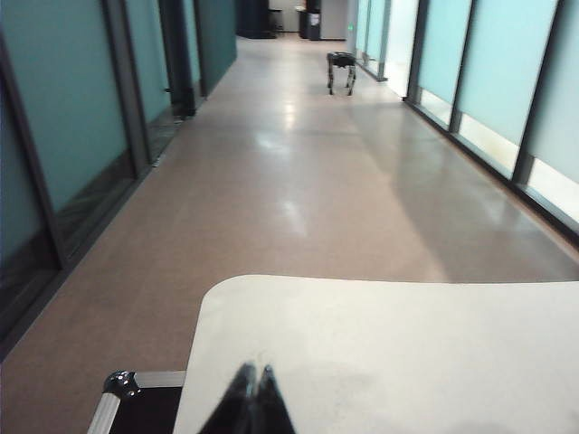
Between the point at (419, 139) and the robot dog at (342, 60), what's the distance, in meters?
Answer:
around 1.109 meters
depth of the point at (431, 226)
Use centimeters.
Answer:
around 186.3 centimeters
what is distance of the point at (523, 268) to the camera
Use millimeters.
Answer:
around 1603 millimeters
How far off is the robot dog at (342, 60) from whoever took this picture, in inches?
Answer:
around 137.9 inches
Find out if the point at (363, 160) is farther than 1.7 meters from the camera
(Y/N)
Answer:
Y
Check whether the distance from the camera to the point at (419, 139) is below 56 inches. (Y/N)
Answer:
N
